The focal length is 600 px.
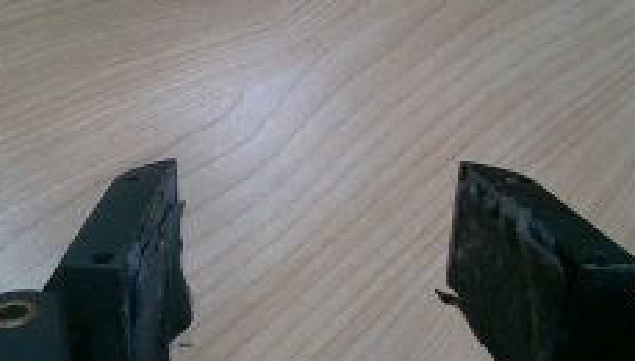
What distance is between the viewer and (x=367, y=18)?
223 mm

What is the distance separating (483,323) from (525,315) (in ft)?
0.042

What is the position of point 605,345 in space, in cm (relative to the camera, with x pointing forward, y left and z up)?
(7.8, -3.5, -2.1)

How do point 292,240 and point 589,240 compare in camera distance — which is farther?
point 292,240

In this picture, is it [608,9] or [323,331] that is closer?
[323,331]

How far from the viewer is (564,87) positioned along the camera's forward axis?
261 mm

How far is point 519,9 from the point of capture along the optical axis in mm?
270

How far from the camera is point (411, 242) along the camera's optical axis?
0.189 metres

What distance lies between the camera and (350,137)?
19.6cm

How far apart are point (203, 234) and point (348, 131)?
0.063 meters

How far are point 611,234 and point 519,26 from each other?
0.306 feet

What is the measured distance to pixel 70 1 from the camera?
0.168 meters

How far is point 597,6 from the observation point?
0.986 ft

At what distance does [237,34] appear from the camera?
191 millimetres

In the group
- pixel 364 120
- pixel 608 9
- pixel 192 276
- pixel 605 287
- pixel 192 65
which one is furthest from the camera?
pixel 608 9

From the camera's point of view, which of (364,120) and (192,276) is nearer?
(192,276)

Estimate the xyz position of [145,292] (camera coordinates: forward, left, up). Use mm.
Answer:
(80, 24, -15)

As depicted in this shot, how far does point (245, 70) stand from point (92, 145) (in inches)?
2.18

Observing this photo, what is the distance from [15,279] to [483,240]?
4.01 inches

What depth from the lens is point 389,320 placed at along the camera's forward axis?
0.174 m

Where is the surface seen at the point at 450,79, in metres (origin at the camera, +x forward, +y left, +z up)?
(0.230, -0.048, 0.037)

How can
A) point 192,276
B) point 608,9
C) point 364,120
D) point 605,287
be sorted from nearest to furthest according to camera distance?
point 605,287, point 192,276, point 364,120, point 608,9

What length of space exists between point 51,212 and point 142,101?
0.042 meters
